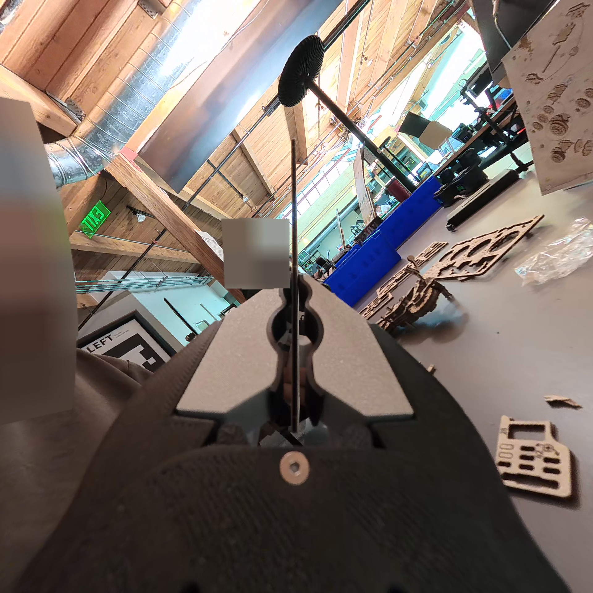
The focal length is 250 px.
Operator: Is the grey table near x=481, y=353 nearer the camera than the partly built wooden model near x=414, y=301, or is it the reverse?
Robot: grey table
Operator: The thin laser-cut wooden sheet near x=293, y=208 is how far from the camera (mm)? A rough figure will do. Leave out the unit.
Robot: 154
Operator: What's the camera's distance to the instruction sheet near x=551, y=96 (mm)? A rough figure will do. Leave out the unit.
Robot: 257
